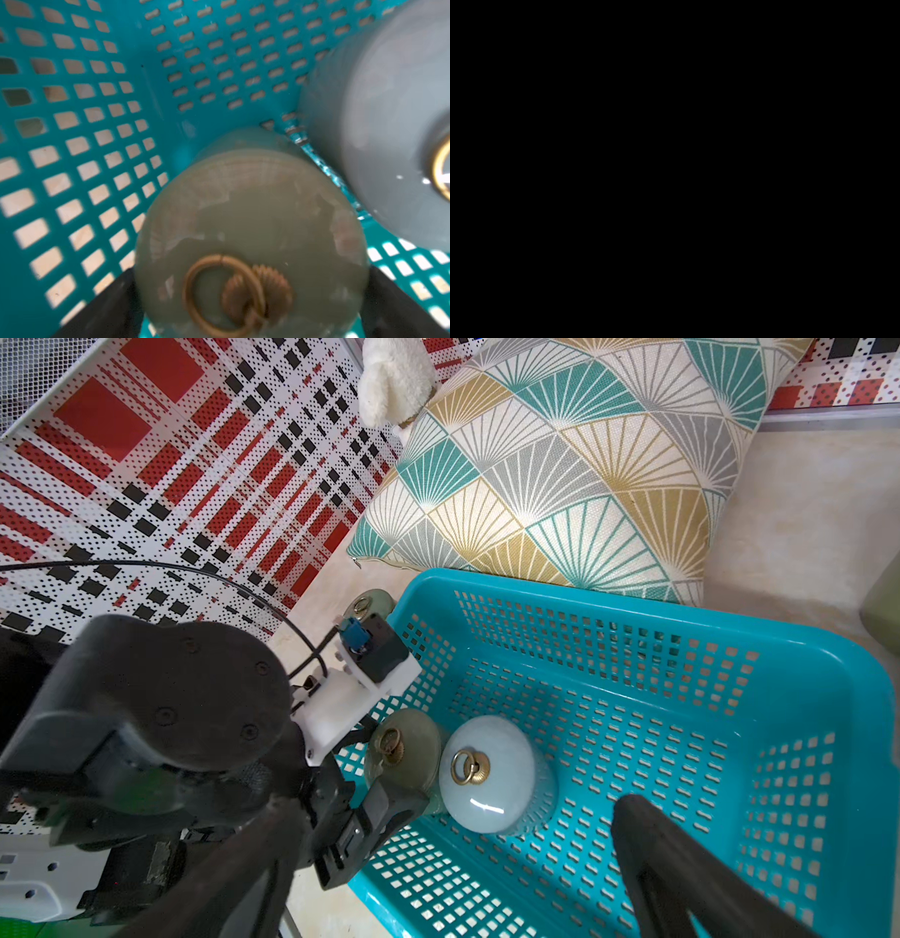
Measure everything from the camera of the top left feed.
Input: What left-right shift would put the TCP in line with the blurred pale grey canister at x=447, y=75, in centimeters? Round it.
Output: 5cm right
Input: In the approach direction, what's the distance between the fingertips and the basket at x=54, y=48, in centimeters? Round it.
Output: Around 5cm
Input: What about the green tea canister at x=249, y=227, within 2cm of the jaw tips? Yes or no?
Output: No
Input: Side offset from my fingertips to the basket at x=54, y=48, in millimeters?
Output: 83mm left
